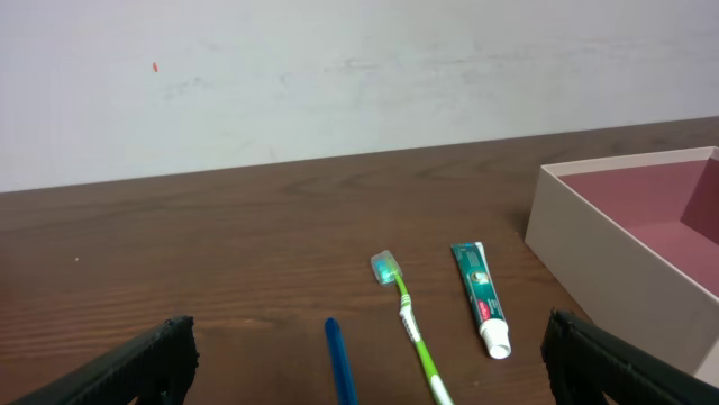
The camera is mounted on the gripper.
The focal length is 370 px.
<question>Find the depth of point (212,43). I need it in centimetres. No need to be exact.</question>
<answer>About 52 cm.</answer>
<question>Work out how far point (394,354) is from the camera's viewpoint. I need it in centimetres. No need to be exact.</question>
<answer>About 29 cm.</answer>
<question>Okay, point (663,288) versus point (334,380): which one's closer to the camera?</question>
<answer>Point (663,288).</answer>
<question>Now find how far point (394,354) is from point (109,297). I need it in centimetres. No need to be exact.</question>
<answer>About 29 cm.</answer>
